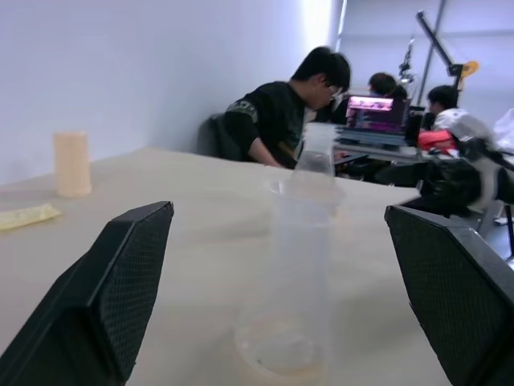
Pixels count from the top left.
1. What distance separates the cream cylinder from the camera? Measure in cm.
48.7 cm
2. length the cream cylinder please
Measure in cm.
10.3 cm
